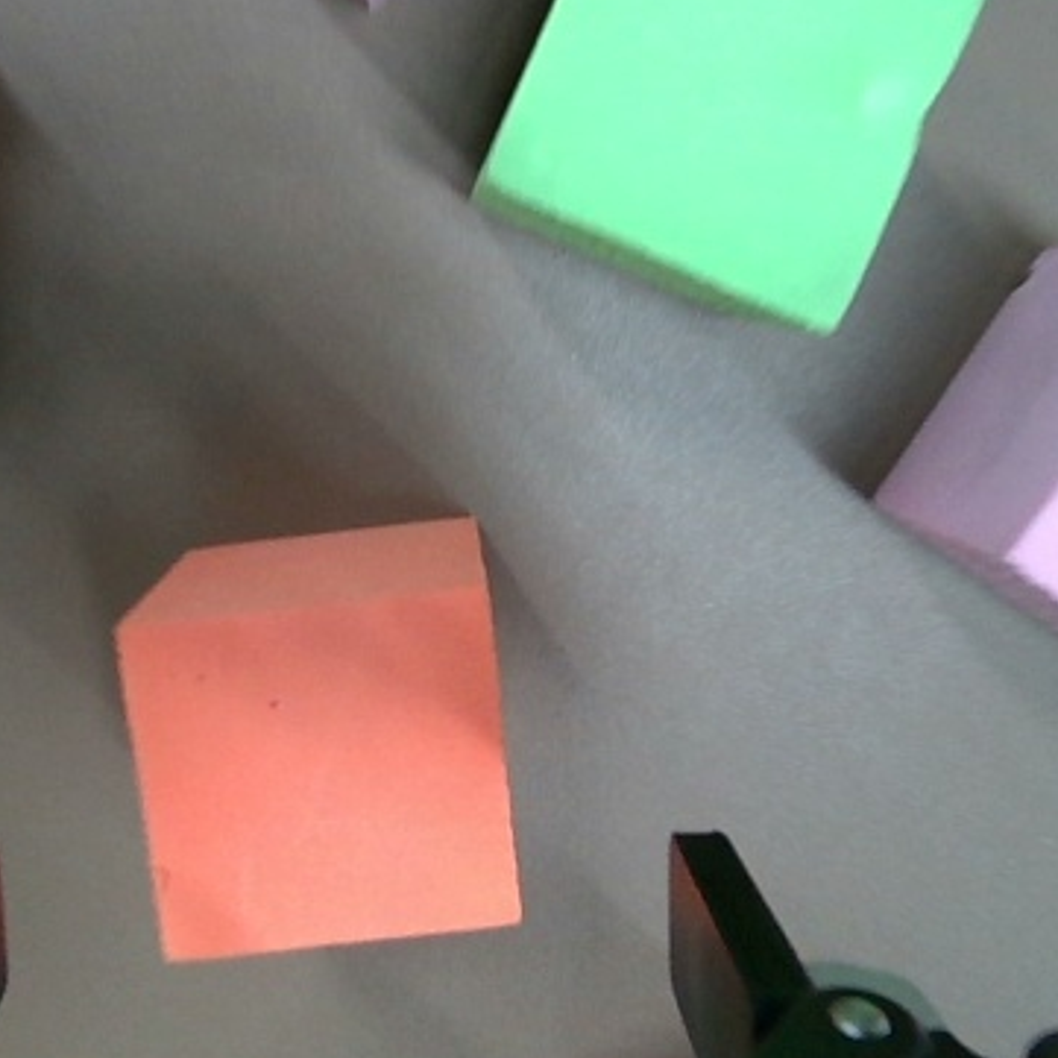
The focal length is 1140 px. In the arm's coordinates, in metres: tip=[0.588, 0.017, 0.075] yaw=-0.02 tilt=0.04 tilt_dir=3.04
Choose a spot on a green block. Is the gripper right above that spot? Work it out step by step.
Green block: pixel (748, 45)
Spot straight below the gripper: (349, 799)
Offset right in the image ≈ 0.062 m
Offset up in the image ≈ 0.116 m
Image right, in the arm's axes = (cos(yaw), sin(yaw)) = (cos(-0.02), sin(-0.02)) = (1.000, -0.020)
Image up, in the arm's axes = (-sin(yaw), cos(yaw)) = (0.020, 1.000)
Move = offset right · image right + offset up · image up = 0.062 · (1.000, -0.020) + 0.116 · (0.020, 1.000) = (0.064, 0.115) m
Goal = tip + move = (0.588, 0.017) + (0.064, 0.115) = (0.652, 0.132) m
Length of the move = √(0.064² + 0.115²) = 0.132 m
Lined up (within 0.02 m)? 0.132 ≥ 0.02, so no
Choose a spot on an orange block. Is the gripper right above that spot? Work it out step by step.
Orange block: pixel (306, 675)
Spot straight below the gripper: (349, 799)
Offset right in the image ≈ -0.006 m
Offset up in the image ≈ 0.020 m
Image right, in the arm's axes = (cos(yaw), sin(yaw)) = (cos(-0.02), sin(-0.02)) = (1.000, -0.020)
Image up, in the arm's axes = (-sin(yaw), cos(yaw)) = (0.020, 1.000)
Move = offset right · image right + offset up · image up = -0.006 · (1.000, -0.020) + 0.020 · (0.020, 1.000) = (-0.006, 0.020) m
Goal = tip + move = (0.588, 0.017) + (-0.006, 0.020) = (0.582, 0.037) m
Length of the move = √((-0.006)² + 0.020²) = 0.021 m
Lined up (within 0.02 m)? 0.021 ≥ 0.02, so no
